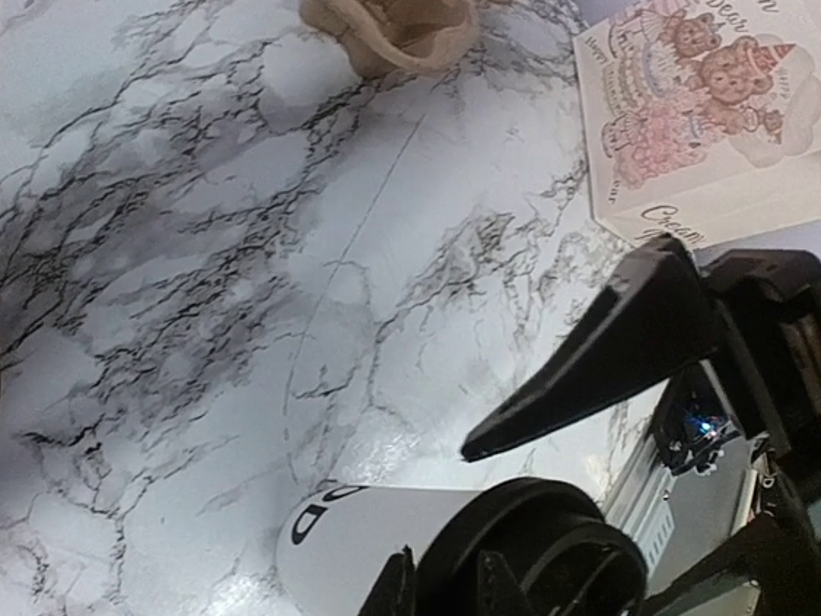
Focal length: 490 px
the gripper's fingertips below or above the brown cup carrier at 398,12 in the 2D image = below
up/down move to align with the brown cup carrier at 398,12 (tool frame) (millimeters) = up: 149
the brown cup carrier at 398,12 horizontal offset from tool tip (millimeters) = left: 29
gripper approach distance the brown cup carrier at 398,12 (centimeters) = 25.7
